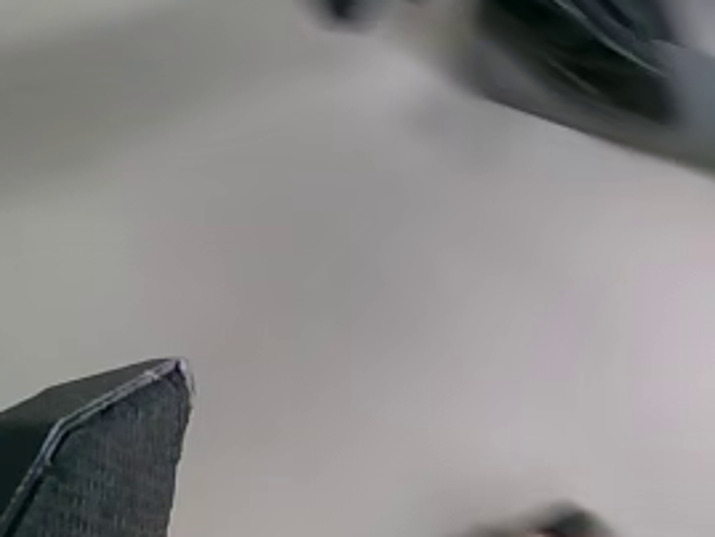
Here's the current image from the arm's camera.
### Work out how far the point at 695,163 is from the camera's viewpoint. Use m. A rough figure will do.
Estimated at 0.28 metres.

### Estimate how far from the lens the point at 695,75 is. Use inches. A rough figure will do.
Approximately 11 inches.

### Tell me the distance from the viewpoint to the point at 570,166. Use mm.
That's 290 millimetres.

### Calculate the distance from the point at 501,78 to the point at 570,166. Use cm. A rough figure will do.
I get 5 centimetres.

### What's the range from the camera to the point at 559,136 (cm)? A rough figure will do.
The camera is 30 centimetres from the point at 559,136.

